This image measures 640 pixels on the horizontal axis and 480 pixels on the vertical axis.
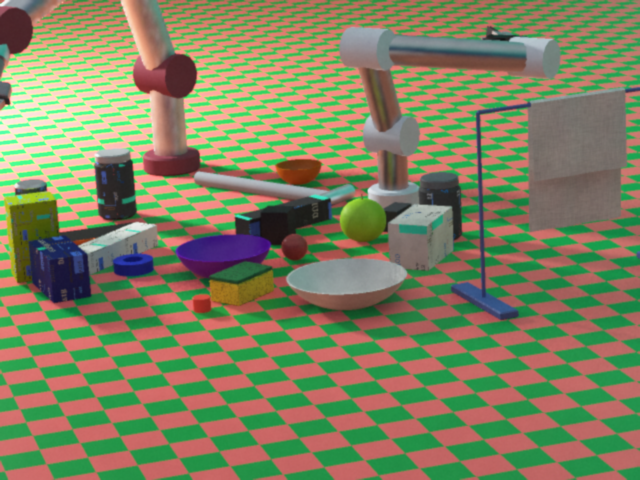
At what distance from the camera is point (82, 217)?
3488 millimetres

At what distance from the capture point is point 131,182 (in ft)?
11.324

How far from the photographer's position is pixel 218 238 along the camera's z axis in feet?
10.386

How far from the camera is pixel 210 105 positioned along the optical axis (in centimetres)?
436.1

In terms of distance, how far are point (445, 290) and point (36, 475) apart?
0.839m

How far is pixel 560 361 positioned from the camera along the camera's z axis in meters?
2.630

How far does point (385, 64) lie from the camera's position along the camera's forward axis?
129.88 inches

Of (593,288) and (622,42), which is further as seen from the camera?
(622,42)

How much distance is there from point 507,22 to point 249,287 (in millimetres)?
2399

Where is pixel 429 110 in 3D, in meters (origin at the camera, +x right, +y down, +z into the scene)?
(0.235, -0.278, 4.188)

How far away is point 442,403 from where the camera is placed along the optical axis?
2.503 meters

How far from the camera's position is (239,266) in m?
2.999

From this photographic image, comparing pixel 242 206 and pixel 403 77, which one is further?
pixel 403 77

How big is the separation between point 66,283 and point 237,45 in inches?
84.63

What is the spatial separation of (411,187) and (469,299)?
56.7 cm

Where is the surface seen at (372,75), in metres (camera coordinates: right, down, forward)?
(0.089, -0.280, 3.318)

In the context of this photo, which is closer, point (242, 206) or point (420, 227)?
point (420, 227)

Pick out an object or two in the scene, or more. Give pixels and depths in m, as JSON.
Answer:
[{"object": "sponge", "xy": [241, 283], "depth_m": 2.937}]
